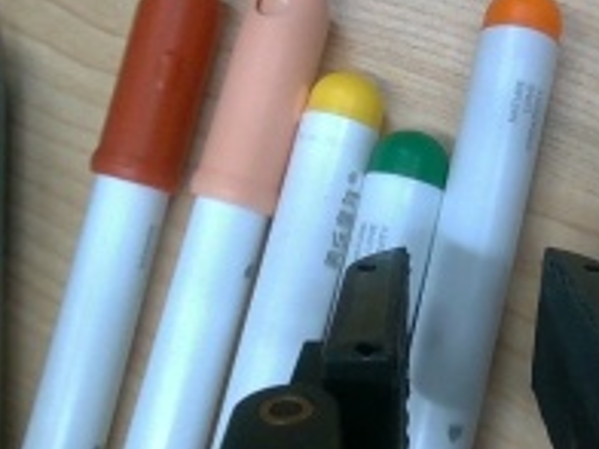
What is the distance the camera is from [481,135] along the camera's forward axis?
11.6cm

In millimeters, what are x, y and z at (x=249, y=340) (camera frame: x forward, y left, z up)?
(126, 9, -22)

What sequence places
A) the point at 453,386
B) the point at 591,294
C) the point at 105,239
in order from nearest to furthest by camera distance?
1. the point at 591,294
2. the point at 453,386
3. the point at 105,239

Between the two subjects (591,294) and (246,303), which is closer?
(591,294)

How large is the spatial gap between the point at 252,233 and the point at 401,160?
0.032 metres

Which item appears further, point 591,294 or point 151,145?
point 151,145

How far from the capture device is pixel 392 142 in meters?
0.124

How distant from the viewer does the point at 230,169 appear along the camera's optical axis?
130 mm

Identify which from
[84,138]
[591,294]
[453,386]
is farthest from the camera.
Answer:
[84,138]

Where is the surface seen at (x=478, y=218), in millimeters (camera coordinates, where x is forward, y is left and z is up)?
(114, -31, 1)

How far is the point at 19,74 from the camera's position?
169 millimetres

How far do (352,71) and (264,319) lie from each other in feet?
0.179

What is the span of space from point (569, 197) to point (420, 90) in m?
0.037

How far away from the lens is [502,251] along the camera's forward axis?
113mm

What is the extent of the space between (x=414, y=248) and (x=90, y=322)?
0.219 ft

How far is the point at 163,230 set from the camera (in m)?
0.150

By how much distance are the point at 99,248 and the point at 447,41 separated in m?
0.081

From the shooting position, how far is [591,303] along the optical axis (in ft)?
0.253

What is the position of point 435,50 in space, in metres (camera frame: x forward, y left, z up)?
(0.135, -0.028, 0.035)

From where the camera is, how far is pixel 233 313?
129 mm

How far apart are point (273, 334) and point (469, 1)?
3.03 inches

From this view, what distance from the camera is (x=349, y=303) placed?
0.084 metres
